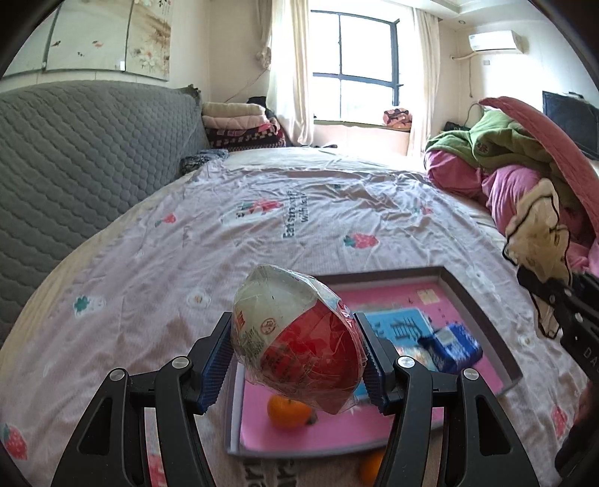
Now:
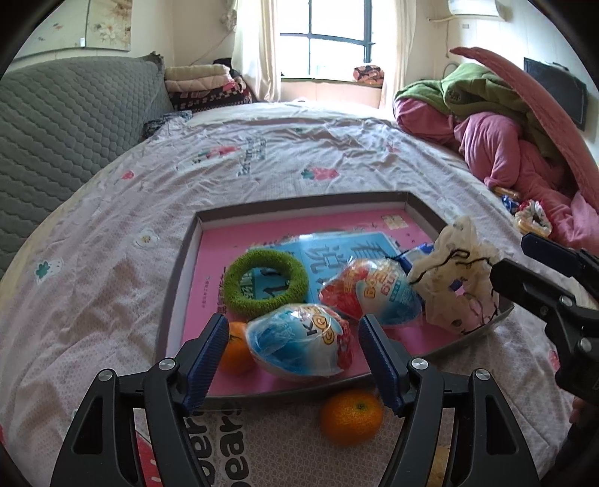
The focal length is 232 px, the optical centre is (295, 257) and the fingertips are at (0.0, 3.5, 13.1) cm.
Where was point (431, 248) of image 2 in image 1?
[460, 327]
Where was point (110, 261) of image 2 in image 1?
[159, 314]
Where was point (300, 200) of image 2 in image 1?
[347, 275]
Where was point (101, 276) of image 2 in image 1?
[150, 328]
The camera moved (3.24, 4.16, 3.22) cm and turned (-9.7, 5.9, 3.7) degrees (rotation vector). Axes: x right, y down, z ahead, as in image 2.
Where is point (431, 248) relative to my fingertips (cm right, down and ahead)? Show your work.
In image 1: (460, 327)
Lens distortion: too large to triangulate
Depth ≈ 20.8 cm
Right of the camera ≈ 13.8 cm
Down from the camera ≈ -0.9 cm
From the fingertips = (right, down, depth) - fingertips = (13.8, -0.9, 20.8) - (0.0, 3.5, 13.1) = (13.8, -4.4, 7.7) cm
Between the fingers? no
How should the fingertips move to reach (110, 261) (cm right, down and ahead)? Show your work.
In image 1: (159, 314)
Lens distortion: too large to triangulate
Depth ≈ 22.9 cm
Right of the camera ≈ -24.0 cm
Down from the camera ≈ 0.6 cm
From the fingertips = (right, down, depth) - fingertips = (-24.0, 0.6, 22.9) - (0.0, 3.5, 13.1) = (-24.0, -2.9, 9.8) cm
Between the fingers? no
